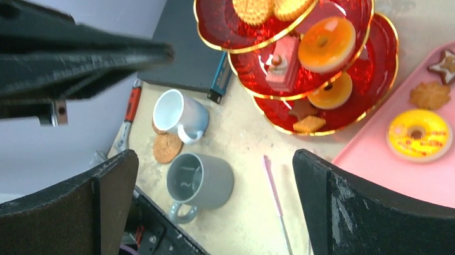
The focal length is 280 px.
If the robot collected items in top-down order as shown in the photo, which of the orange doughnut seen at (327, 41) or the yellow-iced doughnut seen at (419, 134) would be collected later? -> the yellow-iced doughnut
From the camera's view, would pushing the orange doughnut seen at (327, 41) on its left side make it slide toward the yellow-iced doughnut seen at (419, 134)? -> yes
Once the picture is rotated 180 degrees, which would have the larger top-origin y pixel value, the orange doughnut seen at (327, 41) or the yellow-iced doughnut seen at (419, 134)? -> the orange doughnut
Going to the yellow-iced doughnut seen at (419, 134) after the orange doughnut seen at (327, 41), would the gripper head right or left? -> right
